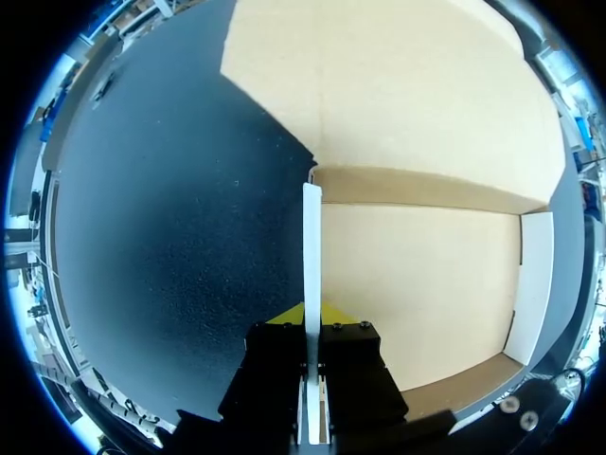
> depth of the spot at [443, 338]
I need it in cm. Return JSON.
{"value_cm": 10.7}
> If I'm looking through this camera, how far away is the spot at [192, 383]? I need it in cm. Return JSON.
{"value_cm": 11.4}
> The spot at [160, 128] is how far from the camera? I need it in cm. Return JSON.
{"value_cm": 11.7}
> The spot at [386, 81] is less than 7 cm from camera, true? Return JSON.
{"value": false}
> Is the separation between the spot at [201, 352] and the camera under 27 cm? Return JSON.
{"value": true}
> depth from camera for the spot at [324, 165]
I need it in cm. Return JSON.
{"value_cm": 10.8}
